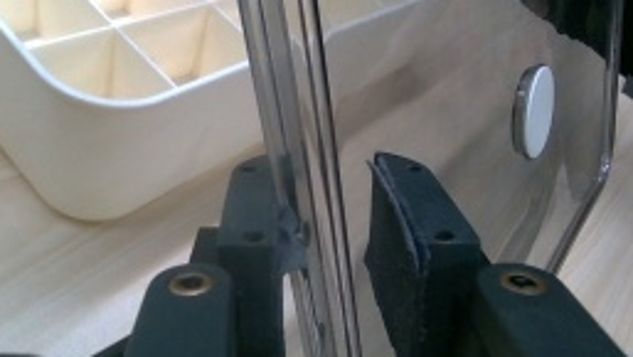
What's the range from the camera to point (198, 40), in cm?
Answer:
Roughly 27.8 cm.
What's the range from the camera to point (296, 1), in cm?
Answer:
Roughly 7.6 cm.
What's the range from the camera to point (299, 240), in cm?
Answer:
Roughly 8.8 cm.
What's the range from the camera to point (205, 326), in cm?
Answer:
Roughly 6.3 cm.
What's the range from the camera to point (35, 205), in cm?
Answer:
Roughly 21.3 cm.
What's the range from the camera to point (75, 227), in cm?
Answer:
Roughly 21.4 cm.
